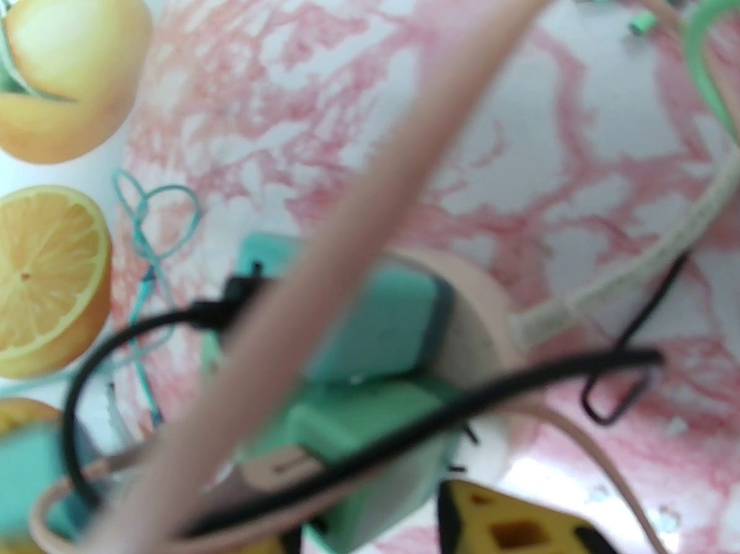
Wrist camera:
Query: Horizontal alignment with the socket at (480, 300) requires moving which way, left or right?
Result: Going by the photo, right.
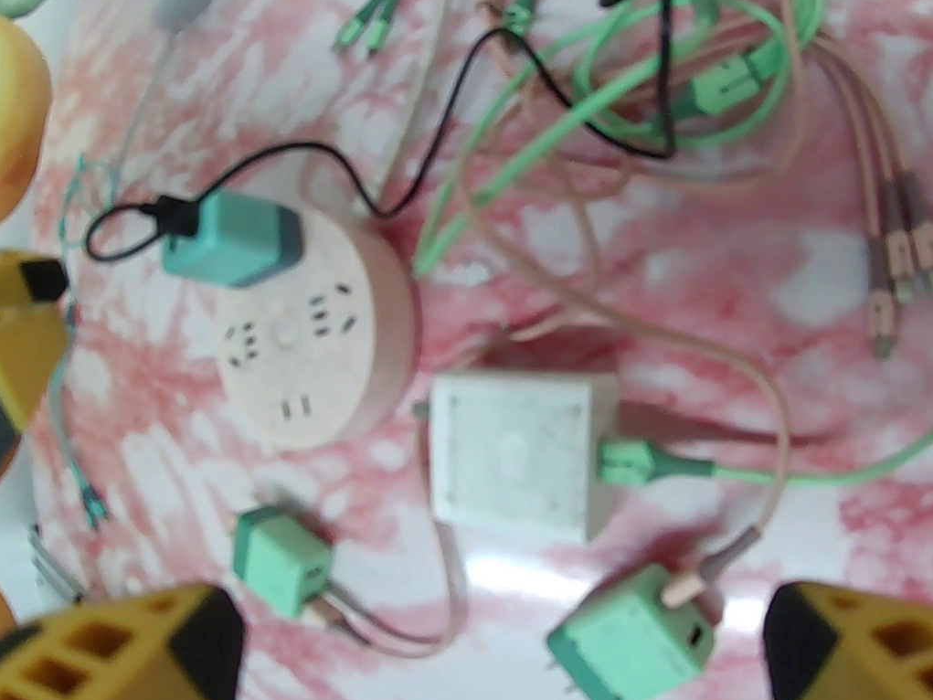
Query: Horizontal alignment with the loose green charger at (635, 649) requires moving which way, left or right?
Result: Going by the photo, right.
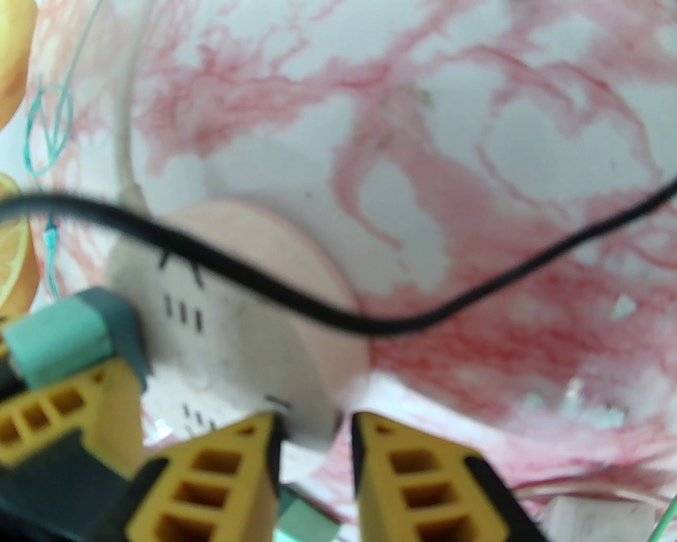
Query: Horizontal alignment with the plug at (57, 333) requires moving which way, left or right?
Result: Going by the photo, left.
